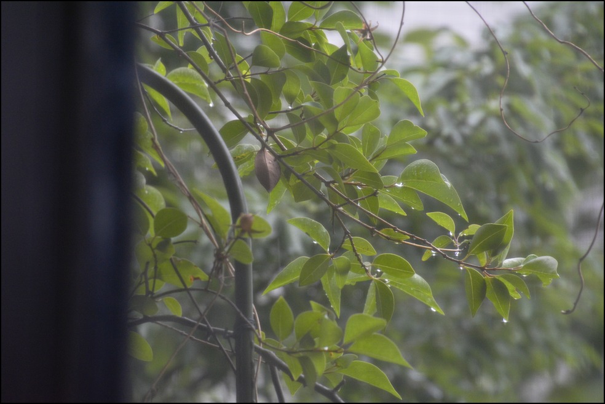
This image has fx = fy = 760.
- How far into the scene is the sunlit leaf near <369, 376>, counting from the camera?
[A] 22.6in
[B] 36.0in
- [B]
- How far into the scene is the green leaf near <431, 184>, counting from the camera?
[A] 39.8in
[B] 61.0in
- [A]
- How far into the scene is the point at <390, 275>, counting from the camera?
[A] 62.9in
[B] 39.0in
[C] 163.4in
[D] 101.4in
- [B]
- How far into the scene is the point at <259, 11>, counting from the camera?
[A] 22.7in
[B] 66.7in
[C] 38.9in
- [C]
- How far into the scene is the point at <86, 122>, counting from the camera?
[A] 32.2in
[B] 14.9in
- [A]
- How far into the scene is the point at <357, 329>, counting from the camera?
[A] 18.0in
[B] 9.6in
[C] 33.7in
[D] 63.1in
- [C]
